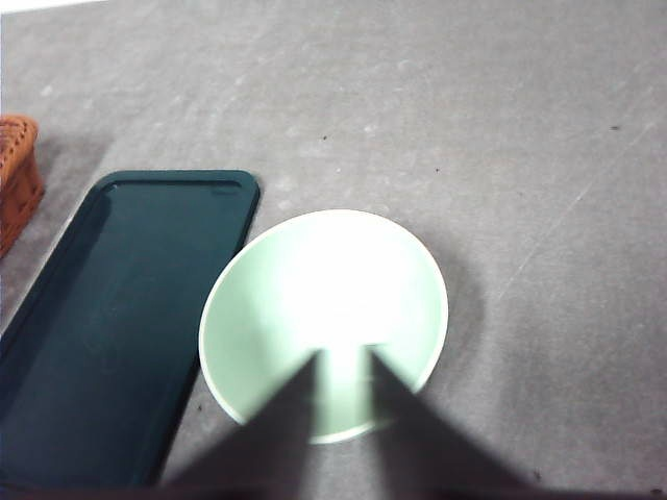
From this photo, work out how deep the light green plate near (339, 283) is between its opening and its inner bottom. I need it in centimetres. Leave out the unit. 5.3
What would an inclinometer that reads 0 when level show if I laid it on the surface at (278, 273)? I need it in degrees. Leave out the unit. 63
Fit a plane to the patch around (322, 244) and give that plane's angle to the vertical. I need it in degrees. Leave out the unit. 27
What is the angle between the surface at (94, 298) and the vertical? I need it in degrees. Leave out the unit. 88
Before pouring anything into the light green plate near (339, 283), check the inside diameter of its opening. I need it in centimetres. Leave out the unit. 12.8
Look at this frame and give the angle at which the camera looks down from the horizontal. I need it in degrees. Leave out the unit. 54
